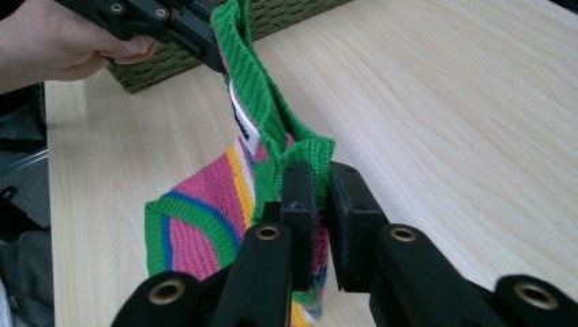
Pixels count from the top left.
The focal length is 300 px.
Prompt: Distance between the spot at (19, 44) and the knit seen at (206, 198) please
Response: approximately 175mm

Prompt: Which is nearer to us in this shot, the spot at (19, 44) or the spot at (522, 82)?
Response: the spot at (19, 44)

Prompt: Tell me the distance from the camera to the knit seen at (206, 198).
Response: approximately 271mm

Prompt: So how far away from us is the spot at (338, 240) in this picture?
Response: approximately 80mm

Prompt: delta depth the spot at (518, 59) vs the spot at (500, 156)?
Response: approximately 53mm

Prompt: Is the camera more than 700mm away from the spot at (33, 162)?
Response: yes

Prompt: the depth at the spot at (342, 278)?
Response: approximately 77mm

